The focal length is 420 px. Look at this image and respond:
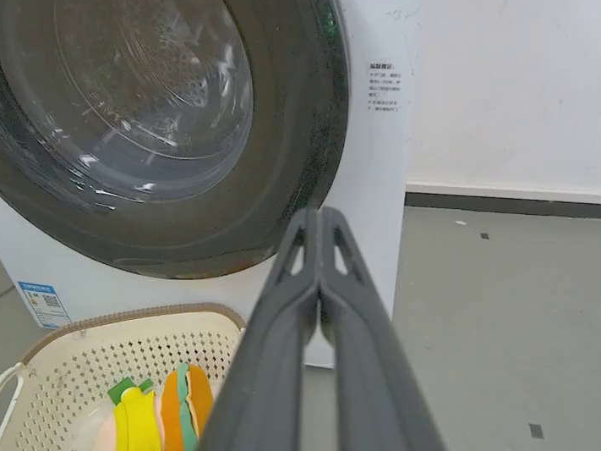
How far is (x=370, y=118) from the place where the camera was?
0.41 m

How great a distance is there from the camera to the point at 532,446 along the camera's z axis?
0.58m

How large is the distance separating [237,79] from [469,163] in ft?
2.27

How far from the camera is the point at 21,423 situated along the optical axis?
53.0 cm

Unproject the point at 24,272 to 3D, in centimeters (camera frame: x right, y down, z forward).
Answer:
(-44.2, 7.4, 67.9)

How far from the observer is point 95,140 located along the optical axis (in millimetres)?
547

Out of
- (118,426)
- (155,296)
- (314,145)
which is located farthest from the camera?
(155,296)

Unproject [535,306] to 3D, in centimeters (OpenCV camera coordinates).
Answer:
(44.2, 15.3, 78.1)

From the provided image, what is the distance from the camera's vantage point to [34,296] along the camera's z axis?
713 mm

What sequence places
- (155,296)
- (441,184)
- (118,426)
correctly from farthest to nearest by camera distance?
1. (441,184)
2. (155,296)
3. (118,426)

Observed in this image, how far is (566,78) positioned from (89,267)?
0.95 metres

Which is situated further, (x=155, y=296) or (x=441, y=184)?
(x=441, y=184)

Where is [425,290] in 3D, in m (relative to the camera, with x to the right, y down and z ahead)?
(0.248, 0.129, 0.832)

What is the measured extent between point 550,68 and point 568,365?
1.853ft

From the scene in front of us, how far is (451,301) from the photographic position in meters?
0.81

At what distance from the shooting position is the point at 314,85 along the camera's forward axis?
1.169 feet

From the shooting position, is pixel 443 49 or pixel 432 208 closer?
pixel 443 49

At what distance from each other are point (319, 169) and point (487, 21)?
2.030 feet

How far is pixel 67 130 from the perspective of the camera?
0.53 metres

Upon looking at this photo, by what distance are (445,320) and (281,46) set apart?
0.60m

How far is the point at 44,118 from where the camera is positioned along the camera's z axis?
51.9 cm

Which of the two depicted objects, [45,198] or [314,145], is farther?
[45,198]

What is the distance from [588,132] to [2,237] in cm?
112.0
